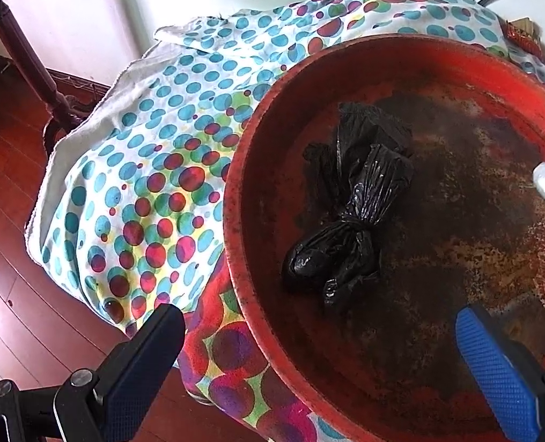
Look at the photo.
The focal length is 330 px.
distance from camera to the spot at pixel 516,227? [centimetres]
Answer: 19.7 cm
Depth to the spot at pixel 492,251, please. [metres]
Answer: 0.192 m
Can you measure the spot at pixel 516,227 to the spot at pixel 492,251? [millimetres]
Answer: 34 mm
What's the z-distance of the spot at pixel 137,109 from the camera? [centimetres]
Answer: 44.9 cm
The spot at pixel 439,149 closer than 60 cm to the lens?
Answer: yes
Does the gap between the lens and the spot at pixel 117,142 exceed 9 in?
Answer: yes
